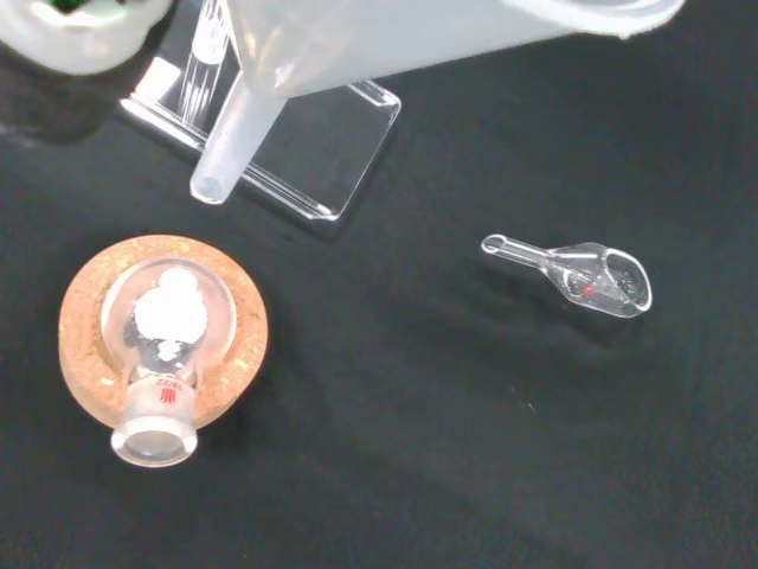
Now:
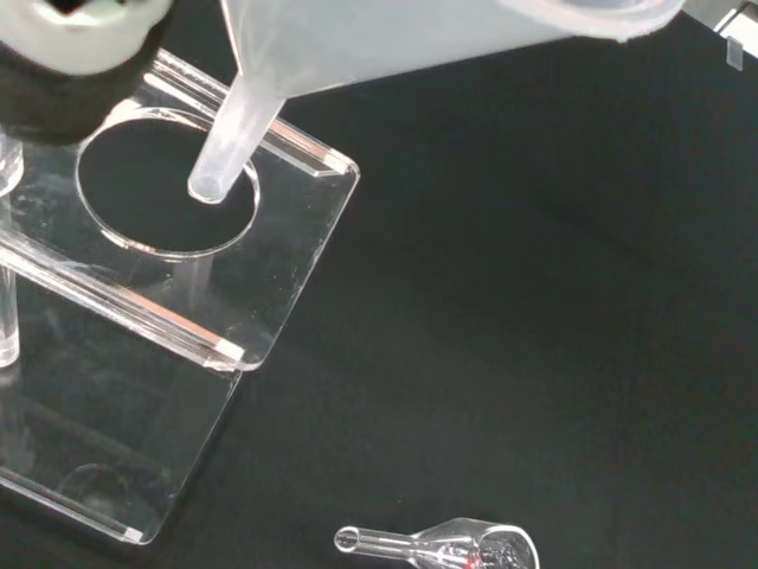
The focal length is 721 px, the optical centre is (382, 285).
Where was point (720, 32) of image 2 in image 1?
out of view
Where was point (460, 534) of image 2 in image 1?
[588, 253]
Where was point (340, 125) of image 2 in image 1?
out of view
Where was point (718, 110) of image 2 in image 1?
out of view
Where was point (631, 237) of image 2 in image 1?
[727, 61]
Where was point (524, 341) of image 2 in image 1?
[634, 129]
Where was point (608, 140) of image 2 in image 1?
out of view
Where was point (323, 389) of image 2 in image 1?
[466, 136]
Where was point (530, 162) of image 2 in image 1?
out of view
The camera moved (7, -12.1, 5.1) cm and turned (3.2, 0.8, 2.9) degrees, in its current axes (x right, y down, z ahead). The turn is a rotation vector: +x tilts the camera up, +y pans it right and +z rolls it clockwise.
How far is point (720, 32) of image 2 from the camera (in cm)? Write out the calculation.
In image 1: out of view, so can't triangulate
Depth ≈ 73.7 cm
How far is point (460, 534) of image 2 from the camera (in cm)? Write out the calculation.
In image 1: (588, 253)
Lens distortion: small
With the camera's turn undone = (588, 253) rotated by (-3.2, -0.8, -2.9) degrees = (576, 283)
Disparity in y = 283 − 534 = -251 px
Pixels from centre = 283 − 285 = -2 px
Depth = (focal length × move down − pixels from centre × move ahead) / disparity = (721 × (-12.1) − (-2) × 5.1) / (-251) = (-8724.1 − (-10.2)) / (-251) = -8713.9 / (-251) = 34.7 cm
